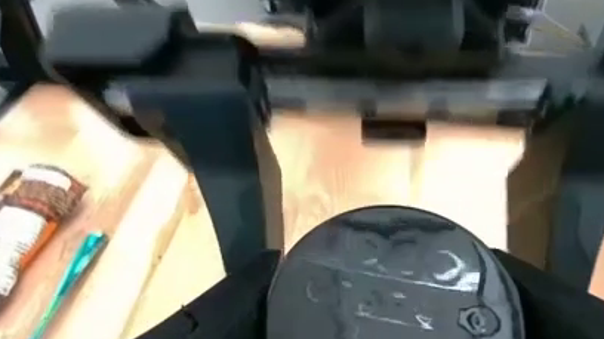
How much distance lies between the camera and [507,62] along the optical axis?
12.6 cm

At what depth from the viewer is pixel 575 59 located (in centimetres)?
12.5

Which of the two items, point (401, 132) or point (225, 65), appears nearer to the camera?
point (225, 65)

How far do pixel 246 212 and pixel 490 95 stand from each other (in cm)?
7.2

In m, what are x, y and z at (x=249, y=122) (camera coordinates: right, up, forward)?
(-0.012, 0.011, 0.114)

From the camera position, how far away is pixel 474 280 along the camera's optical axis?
7.8cm

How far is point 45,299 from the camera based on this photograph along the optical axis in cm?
34.7

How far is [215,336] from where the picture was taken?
6.5 centimetres

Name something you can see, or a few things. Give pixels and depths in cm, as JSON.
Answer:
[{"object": "glossy black lid", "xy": [396, 329], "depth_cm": 7.4}]

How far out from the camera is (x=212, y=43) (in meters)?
0.12

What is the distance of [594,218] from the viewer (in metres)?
0.11

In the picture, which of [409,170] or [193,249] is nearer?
[193,249]

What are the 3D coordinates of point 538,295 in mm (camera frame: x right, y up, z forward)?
(40, -21, 77)

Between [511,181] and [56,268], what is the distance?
34.2 cm

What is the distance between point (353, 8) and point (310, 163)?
0.34 m

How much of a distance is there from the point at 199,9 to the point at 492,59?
2541 millimetres

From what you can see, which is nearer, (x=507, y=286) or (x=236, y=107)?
(x=507, y=286)

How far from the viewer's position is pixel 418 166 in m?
0.45
